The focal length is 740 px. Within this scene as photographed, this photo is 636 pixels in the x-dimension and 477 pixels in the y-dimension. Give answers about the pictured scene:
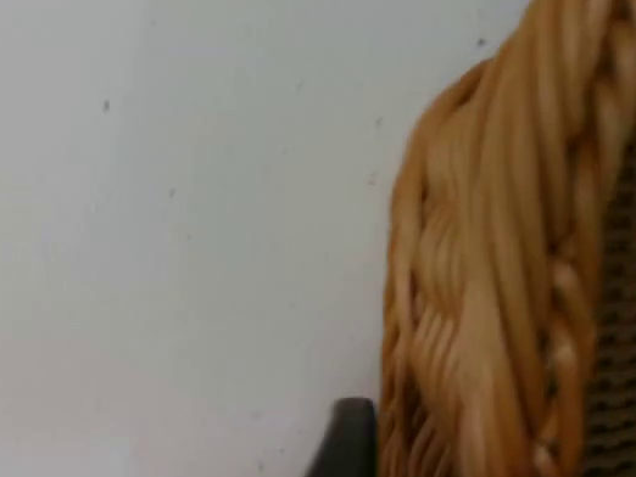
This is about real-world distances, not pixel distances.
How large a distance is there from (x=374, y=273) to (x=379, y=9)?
5.4 cm

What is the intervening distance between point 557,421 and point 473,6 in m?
0.096

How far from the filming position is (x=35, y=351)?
13.3cm

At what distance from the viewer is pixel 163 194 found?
140 millimetres

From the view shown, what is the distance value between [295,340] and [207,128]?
47 millimetres

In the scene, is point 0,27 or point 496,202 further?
point 0,27

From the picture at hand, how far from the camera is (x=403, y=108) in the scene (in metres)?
0.154

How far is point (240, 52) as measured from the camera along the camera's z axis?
0.465ft

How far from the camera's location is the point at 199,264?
0.474 feet

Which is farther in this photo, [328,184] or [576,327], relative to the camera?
[328,184]

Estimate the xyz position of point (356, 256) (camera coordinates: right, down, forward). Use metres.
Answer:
(0.008, 0.004, 0.157)

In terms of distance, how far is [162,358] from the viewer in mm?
144

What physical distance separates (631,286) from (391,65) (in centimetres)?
6.3

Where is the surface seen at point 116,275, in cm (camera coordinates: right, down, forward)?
(-3.7, 0.7, 13.8)

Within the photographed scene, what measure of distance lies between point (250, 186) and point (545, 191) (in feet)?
0.226

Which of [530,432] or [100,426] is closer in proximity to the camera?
[530,432]

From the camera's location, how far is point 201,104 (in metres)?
0.140

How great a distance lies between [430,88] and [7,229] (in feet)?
0.282

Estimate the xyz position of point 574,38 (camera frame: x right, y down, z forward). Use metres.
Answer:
(0.031, -0.024, 0.091)

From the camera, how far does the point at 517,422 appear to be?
8.9cm

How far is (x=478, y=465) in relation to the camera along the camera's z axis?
0.296 feet
